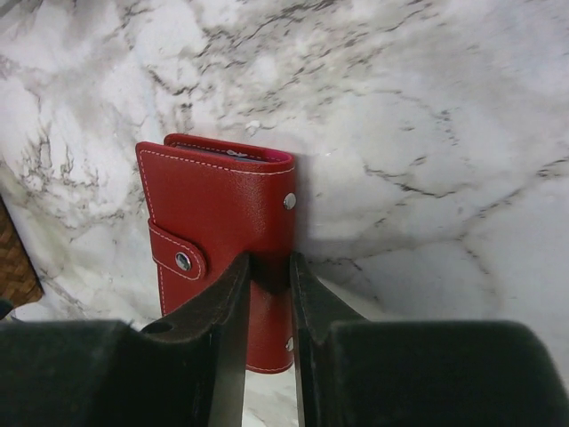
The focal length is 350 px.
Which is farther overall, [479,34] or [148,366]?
[479,34]

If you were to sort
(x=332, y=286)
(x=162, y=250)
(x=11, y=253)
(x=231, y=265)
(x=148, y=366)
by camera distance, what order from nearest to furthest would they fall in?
(x=148, y=366) → (x=231, y=265) → (x=332, y=286) → (x=162, y=250) → (x=11, y=253)

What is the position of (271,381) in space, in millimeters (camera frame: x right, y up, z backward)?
(-9, -94, -197)

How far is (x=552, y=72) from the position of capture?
85 mm

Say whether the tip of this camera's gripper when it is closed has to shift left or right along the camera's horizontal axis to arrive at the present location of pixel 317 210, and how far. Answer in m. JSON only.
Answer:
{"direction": "right", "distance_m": 0.018}

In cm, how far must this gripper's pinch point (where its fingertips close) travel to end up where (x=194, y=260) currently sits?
3.8

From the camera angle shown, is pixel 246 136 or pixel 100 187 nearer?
pixel 246 136

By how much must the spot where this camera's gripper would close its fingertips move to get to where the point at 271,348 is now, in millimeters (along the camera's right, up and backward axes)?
(-1, -42, -12)

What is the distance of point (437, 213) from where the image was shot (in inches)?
4.45

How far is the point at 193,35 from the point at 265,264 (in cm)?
9.8

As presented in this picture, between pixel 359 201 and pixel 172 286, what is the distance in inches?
4.36

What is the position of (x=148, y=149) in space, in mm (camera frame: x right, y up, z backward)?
(-60, 29, -152)

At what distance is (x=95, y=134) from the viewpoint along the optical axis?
20.5 cm

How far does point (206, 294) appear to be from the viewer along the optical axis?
0.322ft

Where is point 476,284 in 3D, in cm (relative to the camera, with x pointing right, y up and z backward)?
(6.3, -2.3, -11.4)

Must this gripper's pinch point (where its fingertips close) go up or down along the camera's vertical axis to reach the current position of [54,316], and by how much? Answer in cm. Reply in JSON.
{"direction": "down", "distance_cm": 9.0}

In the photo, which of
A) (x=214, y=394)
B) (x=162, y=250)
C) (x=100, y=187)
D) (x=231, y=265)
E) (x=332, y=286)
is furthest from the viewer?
(x=100, y=187)

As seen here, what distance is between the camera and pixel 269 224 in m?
0.134

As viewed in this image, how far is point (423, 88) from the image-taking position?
102mm

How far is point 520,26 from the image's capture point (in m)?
0.085

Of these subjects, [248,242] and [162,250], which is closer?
[248,242]

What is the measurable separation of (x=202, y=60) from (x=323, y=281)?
10.5cm

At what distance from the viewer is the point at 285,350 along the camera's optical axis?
0.165 meters

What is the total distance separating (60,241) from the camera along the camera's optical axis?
0.293 meters

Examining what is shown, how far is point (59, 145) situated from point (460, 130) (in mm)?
245

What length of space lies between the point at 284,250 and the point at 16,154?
263 millimetres

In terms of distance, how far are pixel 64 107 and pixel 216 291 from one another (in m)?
0.186
